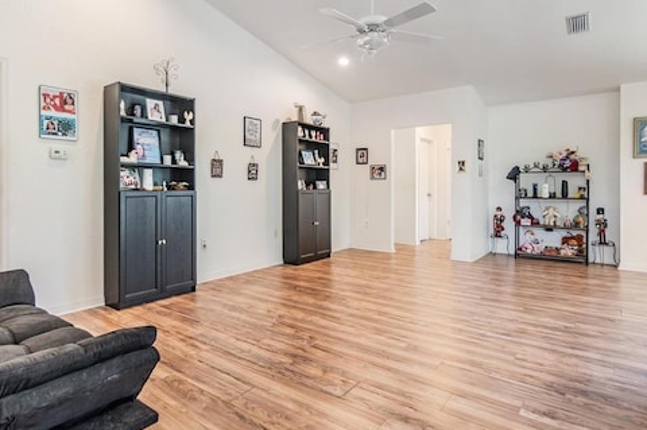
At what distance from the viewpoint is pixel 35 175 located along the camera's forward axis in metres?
3.53

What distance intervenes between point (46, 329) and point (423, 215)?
7827 mm

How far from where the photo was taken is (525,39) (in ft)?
15.4

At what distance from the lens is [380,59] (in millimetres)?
5661

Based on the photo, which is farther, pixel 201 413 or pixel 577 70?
pixel 577 70

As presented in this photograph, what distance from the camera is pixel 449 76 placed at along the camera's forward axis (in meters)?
5.92

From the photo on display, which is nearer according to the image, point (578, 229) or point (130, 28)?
point (130, 28)

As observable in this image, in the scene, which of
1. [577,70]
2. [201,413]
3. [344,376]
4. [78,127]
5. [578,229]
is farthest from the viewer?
[578,229]

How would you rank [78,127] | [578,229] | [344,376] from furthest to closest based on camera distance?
[578,229], [78,127], [344,376]

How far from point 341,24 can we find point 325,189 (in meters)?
2.61

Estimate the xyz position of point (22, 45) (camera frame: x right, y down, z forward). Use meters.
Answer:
(-2.67, -1.50, 3.38)

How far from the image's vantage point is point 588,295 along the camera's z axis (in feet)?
14.5

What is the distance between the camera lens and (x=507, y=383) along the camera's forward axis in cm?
246

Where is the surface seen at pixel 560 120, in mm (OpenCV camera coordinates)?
(3901, -1571, 6588)

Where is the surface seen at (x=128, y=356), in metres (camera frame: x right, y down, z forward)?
(-0.74, 0.53, 1.50)

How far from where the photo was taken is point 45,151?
3578 millimetres

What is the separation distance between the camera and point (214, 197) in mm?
5094

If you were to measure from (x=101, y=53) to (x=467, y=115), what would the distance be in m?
5.12

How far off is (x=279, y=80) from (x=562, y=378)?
16.8 feet

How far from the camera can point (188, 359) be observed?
9.05ft

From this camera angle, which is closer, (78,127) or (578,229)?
(78,127)

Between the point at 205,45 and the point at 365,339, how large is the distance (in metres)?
4.00

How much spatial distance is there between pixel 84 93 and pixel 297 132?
9.40ft
